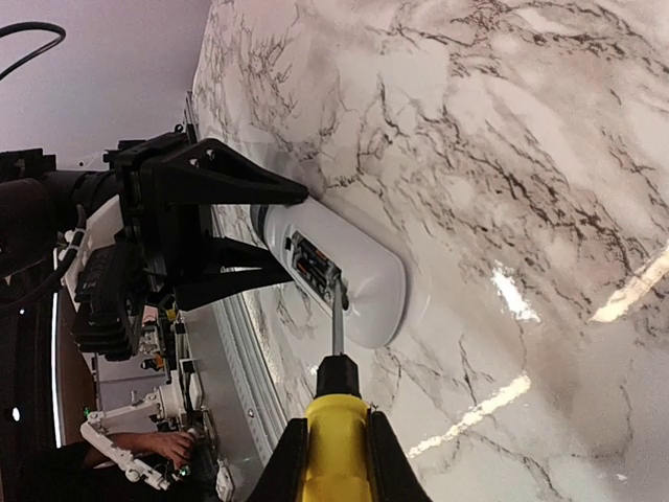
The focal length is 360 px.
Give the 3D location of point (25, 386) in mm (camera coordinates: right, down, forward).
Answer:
(-3825, 1756, 3239)

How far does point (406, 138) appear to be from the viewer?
139 millimetres

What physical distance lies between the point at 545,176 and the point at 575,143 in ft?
0.044

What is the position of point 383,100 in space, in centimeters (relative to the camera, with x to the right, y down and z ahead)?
(2.5, -6.5, 14.9)

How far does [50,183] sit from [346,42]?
21.5 cm

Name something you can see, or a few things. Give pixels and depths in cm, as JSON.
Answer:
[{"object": "yellow-handled screwdriver", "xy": [337, 451], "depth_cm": 7.8}]

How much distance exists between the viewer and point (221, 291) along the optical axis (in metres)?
0.208

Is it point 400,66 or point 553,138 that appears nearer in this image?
point 553,138

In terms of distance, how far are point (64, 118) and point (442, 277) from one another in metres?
0.779

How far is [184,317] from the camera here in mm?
827

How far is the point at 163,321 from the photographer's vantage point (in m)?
3.137

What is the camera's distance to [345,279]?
150mm

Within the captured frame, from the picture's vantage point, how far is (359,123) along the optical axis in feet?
0.542

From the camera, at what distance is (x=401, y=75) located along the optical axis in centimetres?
13.6

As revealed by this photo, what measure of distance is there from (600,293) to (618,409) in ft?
0.109

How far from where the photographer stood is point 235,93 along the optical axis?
34.7 centimetres

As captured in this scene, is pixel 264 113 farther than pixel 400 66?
Yes

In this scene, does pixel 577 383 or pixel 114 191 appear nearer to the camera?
pixel 577 383
